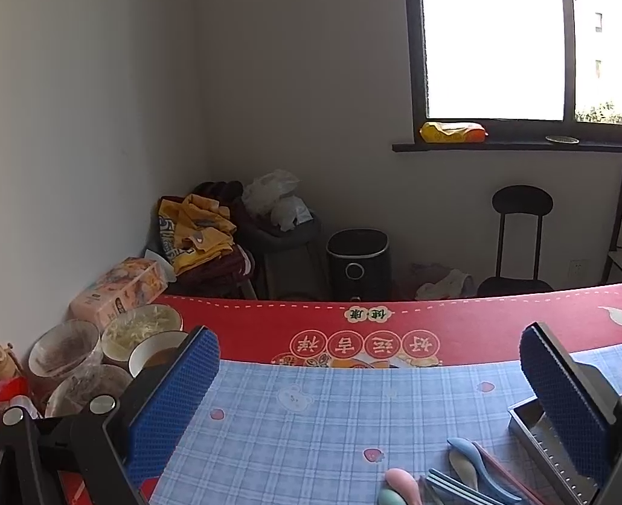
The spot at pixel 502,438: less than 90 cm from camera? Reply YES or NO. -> YES.
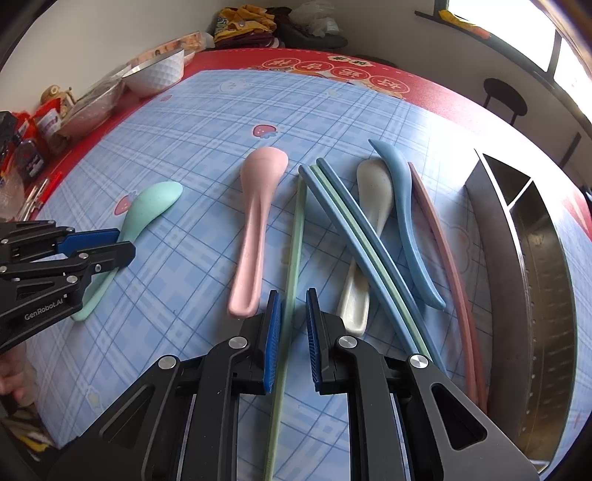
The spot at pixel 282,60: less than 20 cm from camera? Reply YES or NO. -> NO.
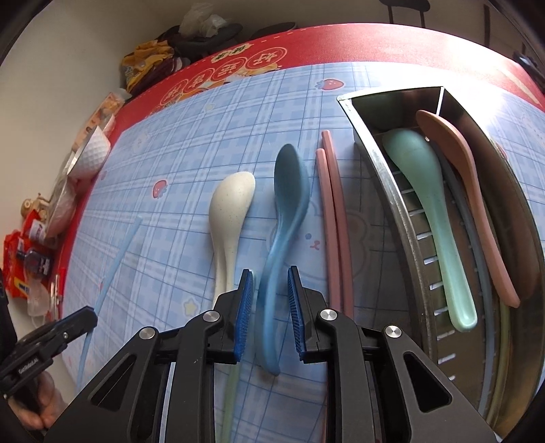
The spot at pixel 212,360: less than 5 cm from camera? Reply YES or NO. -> NO.
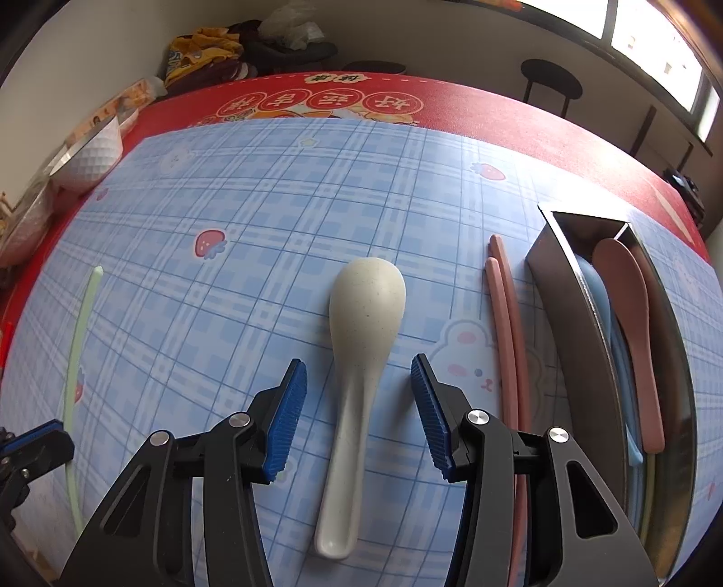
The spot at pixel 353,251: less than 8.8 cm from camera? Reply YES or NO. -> NO.
